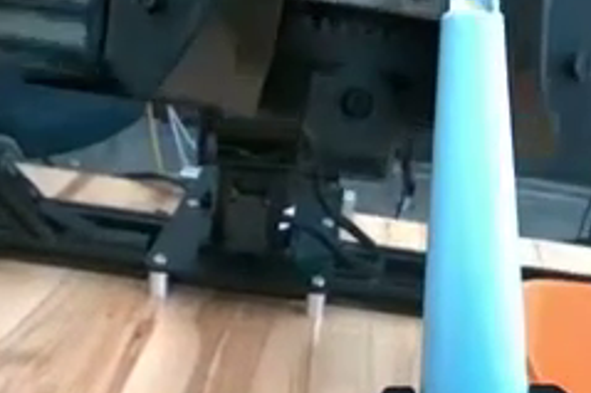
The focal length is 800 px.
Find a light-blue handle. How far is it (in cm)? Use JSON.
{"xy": [468, 213], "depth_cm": 10.1}
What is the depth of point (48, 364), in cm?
44.5
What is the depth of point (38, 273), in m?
0.536
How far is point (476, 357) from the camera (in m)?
0.099
